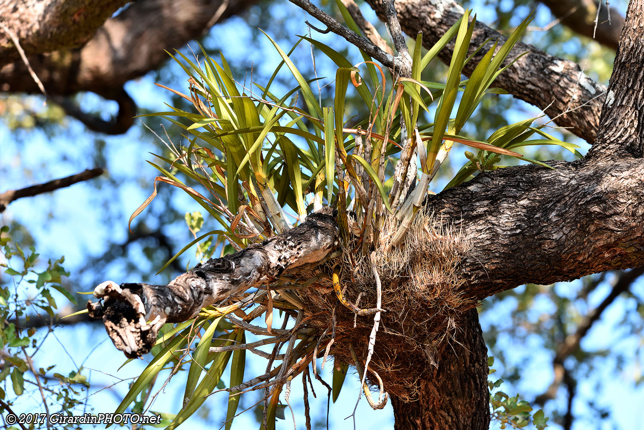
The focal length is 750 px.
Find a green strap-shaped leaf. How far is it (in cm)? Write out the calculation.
Location: (450, 89)
Edges: (427, 172), (468, 10)
Span in pixels = sqrt((468 - 427)**2 + (172 - 10)**2) = 167 px
Actual span ~ 26.6 cm
Distance from the camera = focal length * actual span / span in pixels = 750 * 26.6 / 167 = 119.5 cm
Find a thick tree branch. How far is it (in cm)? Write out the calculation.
Location: (207, 283)
Edges: (105, 325), (337, 229)
Span in pixels = sqrt((337 - 105)**2 + (325 - 229)**2) = 251 px
Actual span ~ 32.5 cm
Distance from the camera = focal length * actual span / span in pixels = 750 * 32.5 / 251 = 97.1 cm
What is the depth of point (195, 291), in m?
0.946
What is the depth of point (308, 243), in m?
1.132
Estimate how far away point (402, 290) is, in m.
1.232
